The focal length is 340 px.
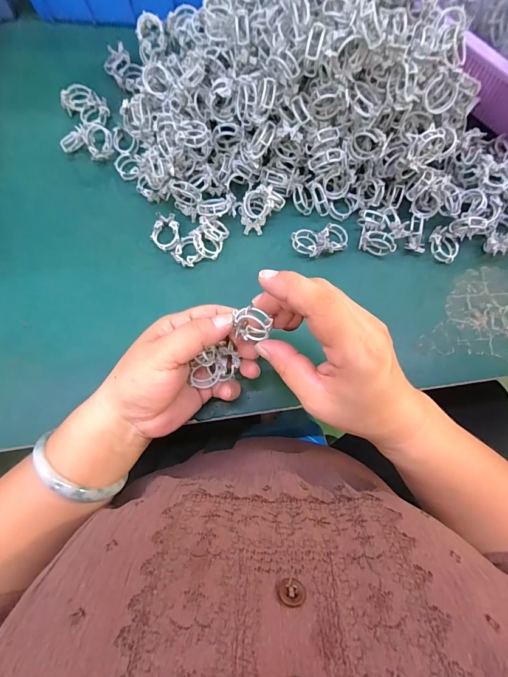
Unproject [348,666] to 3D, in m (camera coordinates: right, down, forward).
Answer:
(0.038, 0.133, 0.135)

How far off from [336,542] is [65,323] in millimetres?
291

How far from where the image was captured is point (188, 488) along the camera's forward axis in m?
0.22

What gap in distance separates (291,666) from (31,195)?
0.43 metres

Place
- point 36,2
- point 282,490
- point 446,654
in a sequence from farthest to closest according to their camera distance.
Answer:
point 36,2
point 282,490
point 446,654

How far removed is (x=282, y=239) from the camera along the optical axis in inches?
13.26

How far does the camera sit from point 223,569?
0.17m

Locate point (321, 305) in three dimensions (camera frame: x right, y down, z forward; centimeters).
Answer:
(3.6, -1.7, 18.1)

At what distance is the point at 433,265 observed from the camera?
1.067ft

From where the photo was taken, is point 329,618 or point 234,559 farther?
point 234,559

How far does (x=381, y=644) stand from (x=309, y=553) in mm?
46

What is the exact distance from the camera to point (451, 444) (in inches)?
8.74

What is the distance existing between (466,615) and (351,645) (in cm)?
5.5

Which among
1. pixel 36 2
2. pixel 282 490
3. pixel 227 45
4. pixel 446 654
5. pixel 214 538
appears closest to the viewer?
pixel 446 654

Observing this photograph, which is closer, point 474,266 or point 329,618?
point 329,618

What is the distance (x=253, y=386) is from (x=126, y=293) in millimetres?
148

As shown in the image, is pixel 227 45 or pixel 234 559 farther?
pixel 227 45

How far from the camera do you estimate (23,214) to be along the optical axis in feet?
1.15

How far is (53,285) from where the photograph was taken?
0.33 metres

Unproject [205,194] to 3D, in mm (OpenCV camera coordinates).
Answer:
(-47, -141, 343)

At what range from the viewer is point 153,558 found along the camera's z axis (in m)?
0.17

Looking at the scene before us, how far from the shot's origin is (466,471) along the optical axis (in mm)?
222

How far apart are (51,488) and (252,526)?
137 millimetres
